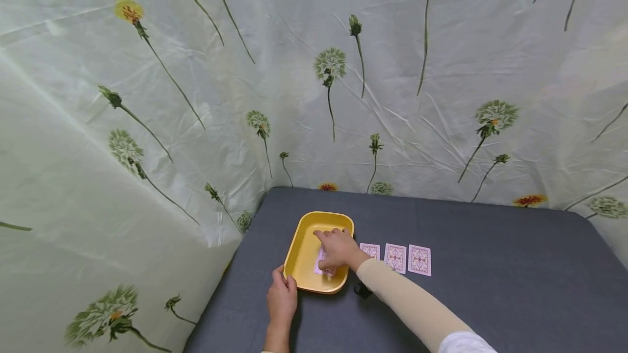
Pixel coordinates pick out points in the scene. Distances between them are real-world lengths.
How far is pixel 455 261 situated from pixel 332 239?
34.3 cm

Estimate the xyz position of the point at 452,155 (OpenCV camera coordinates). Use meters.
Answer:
(0.374, -0.066, 0.634)

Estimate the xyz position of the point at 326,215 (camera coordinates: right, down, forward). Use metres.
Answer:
(0.026, 0.129, 0.682)

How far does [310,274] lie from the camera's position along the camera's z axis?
62.4 centimetres

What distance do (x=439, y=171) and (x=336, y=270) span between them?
44.1 centimetres

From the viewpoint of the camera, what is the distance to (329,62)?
53.2 cm

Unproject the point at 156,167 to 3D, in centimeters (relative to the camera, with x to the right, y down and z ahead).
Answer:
(-31.8, -2.1, 45.3)

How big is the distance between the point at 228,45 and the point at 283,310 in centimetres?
67.1

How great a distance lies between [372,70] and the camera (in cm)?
52.7

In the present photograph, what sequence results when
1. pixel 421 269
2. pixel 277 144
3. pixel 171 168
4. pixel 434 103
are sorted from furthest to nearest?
1. pixel 277 144
2. pixel 421 269
3. pixel 434 103
4. pixel 171 168

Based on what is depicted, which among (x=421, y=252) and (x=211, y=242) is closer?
(x=211, y=242)

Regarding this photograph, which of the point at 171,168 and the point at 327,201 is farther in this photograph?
the point at 327,201

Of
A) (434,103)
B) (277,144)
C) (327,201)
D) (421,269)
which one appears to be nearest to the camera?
(434,103)

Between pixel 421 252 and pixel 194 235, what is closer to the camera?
pixel 194 235

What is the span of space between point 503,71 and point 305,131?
481 mm

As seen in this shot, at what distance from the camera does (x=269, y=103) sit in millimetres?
631

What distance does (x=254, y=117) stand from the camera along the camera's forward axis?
689 mm

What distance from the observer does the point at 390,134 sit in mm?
633

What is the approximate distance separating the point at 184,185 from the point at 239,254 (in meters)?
0.306

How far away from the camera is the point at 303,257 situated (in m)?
0.658

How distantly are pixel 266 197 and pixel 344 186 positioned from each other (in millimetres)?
305

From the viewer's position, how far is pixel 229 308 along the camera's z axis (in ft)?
1.939

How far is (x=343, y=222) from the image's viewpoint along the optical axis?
26.23 inches
